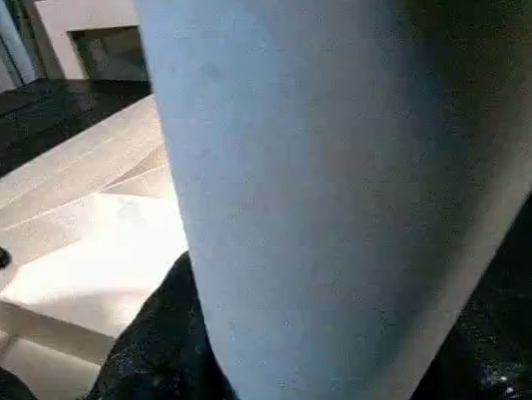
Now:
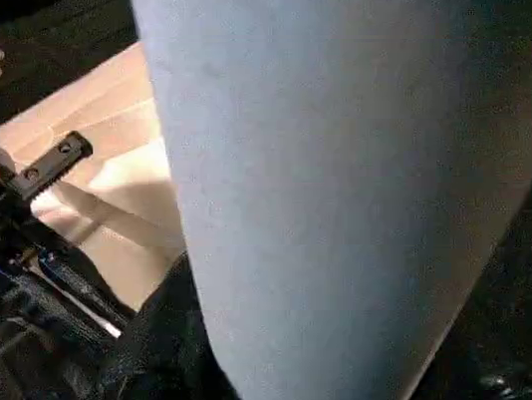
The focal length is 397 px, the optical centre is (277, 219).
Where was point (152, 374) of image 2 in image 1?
on the gripper
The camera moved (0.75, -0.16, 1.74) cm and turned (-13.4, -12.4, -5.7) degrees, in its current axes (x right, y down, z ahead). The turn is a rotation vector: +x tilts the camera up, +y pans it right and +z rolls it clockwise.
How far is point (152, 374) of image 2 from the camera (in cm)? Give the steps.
Same point in image 1: it moves with the camera, so can't triangulate
Estimated depth ≈ 7.1 cm
